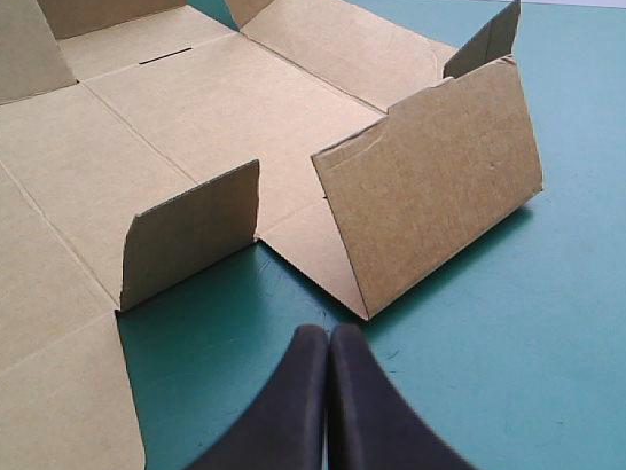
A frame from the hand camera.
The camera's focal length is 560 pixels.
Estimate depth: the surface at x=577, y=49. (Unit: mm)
The distance from the camera to the surface at x=577, y=49 is 591 mm.
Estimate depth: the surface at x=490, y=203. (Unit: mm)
The distance from the camera to the surface at x=490, y=203 is 368 mm.
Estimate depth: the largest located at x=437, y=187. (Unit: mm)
The distance from the camera to the largest located at x=437, y=187 is 337 mm.
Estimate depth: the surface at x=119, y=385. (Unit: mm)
The distance from the camera to the surface at x=119, y=385 is 296 mm.
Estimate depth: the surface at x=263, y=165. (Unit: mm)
The distance from the camera to the surface at x=263, y=165 is 437 mm.
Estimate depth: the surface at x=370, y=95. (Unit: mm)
The distance from the camera to the surface at x=370, y=95 is 513 mm.
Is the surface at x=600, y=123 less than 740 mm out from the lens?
Yes.
